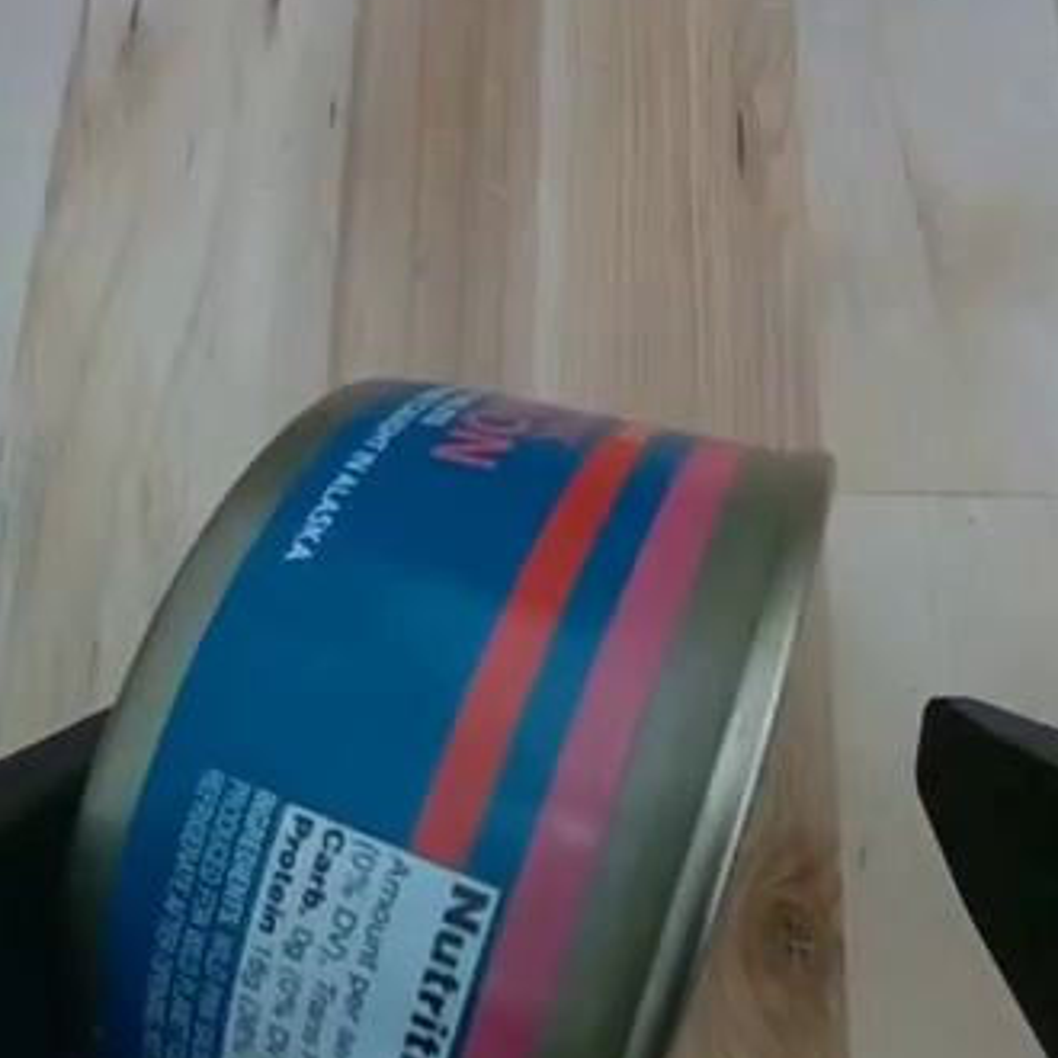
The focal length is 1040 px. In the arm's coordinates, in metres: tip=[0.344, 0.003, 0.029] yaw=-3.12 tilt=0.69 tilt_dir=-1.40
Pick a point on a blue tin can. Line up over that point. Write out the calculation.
Blue tin can: at (456, 774)
Spot straight below the gripper: (557, 742)
Gap right in the picture ≈ -0.005 m
Gap up in the picture ≈ -0.009 m
Picture right, in the arm's axes = (cos(yaw), sin(yaw)) = (cos(-3.12), sin(-3.12)) = (-1.000, -0.022)
Picture up, in the arm's axes = (-sin(yaw), cos(yaw)) = (0.022, -1.000)
Move = gap right × picture right + gap up × picture up = -0.005 × (-1.000, -0.022) + (-0.009) × (0.022, -1.000) = (0.005, 0.009) m
New position = tip + move = (0.344, 0.003) + (0.005, 0.009) = (0.349, 0.012) m
Distance to move = √(0.005² + 0.009²) = 0.010 m
Lined up already (within 0.02 m)? 0.010 < 0.02, so yes
